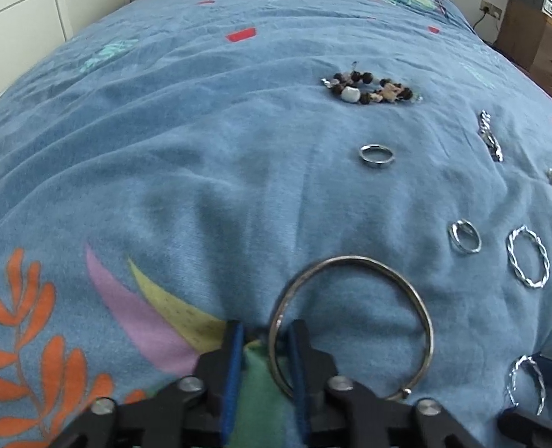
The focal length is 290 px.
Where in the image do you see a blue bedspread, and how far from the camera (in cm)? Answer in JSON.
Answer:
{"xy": [128, 147], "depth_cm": 15.0}

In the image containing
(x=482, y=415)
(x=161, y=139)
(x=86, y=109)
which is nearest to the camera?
(x=482, y=415)

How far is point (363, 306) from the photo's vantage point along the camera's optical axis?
110 millimetres

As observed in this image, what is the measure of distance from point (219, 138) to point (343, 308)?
112 millimetres

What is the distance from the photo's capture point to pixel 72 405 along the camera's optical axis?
0.078m

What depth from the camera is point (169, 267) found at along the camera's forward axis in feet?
0.372

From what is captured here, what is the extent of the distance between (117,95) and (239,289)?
195 mm

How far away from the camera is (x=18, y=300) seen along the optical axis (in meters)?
0.100

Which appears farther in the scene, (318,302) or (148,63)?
(148,63)

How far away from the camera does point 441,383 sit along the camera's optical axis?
9.2 cm

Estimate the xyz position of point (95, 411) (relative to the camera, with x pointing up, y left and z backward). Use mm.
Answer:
(-48, 48, -54)

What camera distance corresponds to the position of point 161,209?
0.420ft

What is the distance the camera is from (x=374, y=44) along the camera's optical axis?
0.305m

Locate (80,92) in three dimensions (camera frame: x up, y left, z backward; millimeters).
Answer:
(136, 188, -217)

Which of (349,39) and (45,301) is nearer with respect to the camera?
(45,301)

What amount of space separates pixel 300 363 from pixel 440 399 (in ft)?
0.211

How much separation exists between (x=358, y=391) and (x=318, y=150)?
124 mm

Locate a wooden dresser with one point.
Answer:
(549,48)

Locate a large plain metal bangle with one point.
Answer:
[409, 292]

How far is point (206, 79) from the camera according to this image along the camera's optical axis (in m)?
0.198
